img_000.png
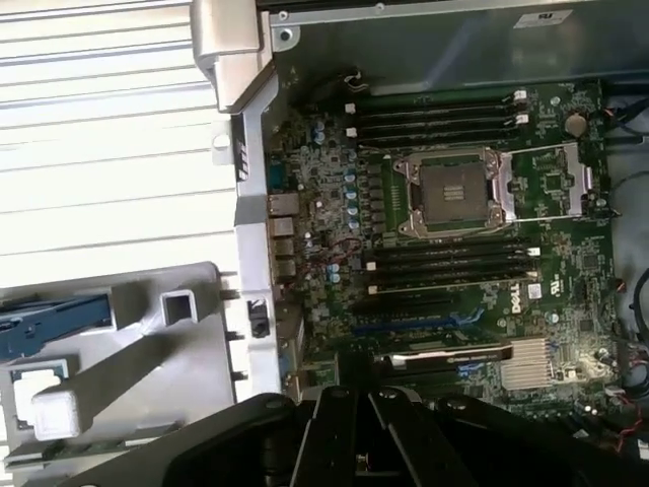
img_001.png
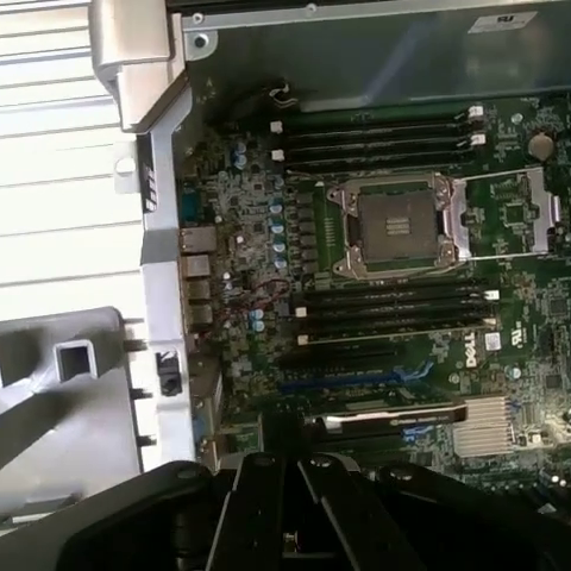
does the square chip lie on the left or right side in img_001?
Right
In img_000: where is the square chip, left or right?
Right
